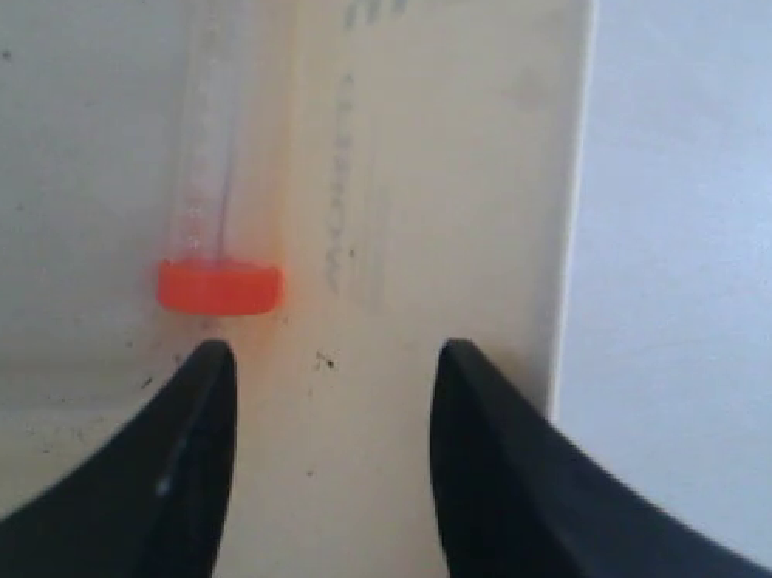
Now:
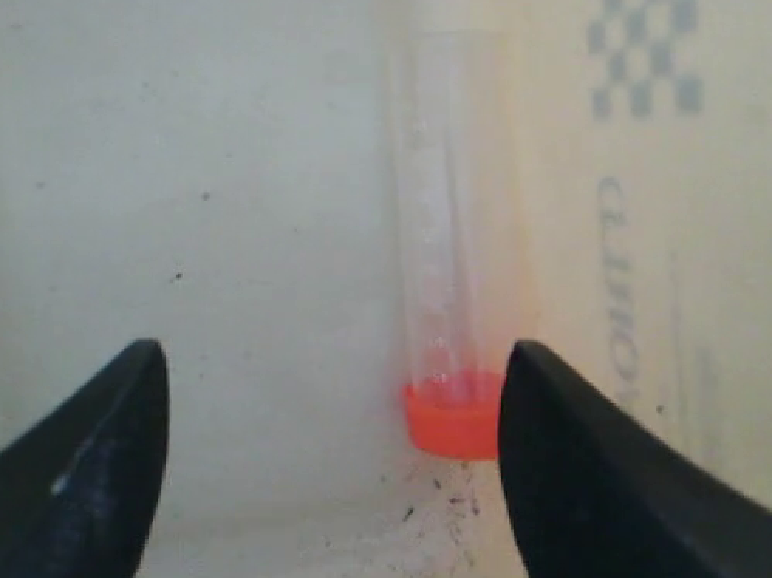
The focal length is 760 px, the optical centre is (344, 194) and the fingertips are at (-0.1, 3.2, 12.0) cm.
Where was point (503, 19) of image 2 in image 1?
out of view
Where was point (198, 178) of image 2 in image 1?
[2, 36]
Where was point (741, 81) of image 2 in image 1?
out of view
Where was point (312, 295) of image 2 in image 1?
[92, 163]
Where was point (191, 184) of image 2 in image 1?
out of view
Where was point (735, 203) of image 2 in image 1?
[418, 79]
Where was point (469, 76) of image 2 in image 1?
out of view
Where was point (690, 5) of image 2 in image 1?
out of view
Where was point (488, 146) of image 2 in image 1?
[269, 58]
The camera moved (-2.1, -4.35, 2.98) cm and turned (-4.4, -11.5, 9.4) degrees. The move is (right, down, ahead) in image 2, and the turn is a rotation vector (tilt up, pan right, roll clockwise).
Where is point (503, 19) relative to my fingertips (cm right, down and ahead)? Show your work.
In image 1: out of view, so can't triangulate
Estimated depth ~ 19.3 cm
Right of the camera = (x - centre x) * depth / focal length = (503 - 344) * 19.3 / 760 = 4.0 cm
Down from the camera = (y - centre y) * depth / focal length = (19 - 194) * 19.3 / 760 = -4.4 cm
Offset = (right, down, depth) - fingertips = (4.0, -4.4, 19.3) - (-0.1, 3.2, 12.0) = (4.1, -7.6, 7.3) cm
Between the fingers? no
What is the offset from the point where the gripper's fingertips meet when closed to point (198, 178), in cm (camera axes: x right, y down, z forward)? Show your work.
In image 1: (2, 36)
Lens distortion: small
With the camera's turn undone = (2, 36) rotated by (4.4, 11.5, -9.4) degrees = (144, 31)
Parallax in y = 31 - 178 = -147 px
Pixels from centre = 31 - 194 = -163 px
Depth = (focal length * move down - pixels from centre * move ahead) / parallax = (760 * (-4.35) - (-163) * 2.98) / (-147) = (-3306 - (-485.74)) / (-147) = -2820.26 / (-147) = 19.2 cm
Right of the camera = (x - centre x) * depth / focal length = (198 - 344) * 19.2 / 760 = -3.7 cm
Down from the camera = (y - centre y) * depth / focal length = (178 - 194) * 19.2 / 760 = -0.4 cm
Offset = (right, down, depth) - fingertips = (-3.7, -0.4, 19.2) - (-0.1, 3.2, 12.0) = (-3.6, -3.6, 7.2) cm
Between the fingers? no
